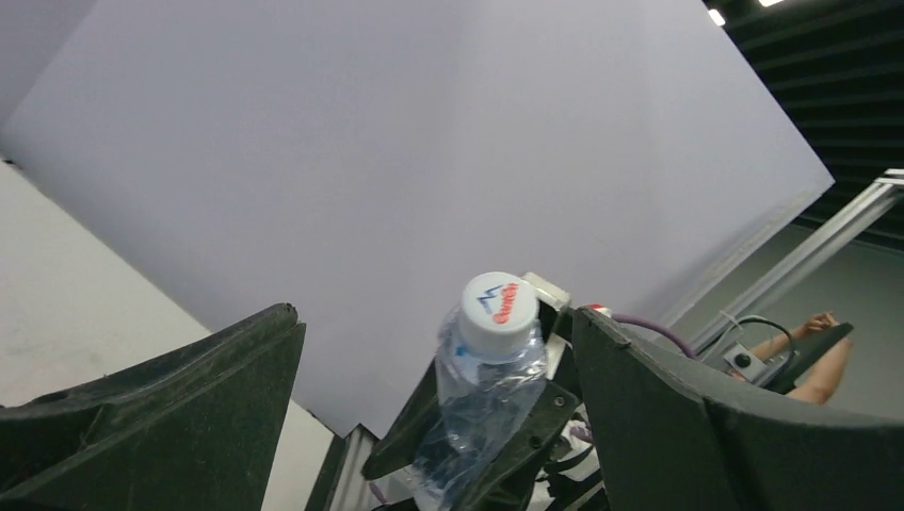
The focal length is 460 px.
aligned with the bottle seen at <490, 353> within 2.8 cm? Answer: no
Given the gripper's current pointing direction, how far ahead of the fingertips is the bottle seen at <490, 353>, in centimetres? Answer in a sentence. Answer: I'd say 1.0 cm.
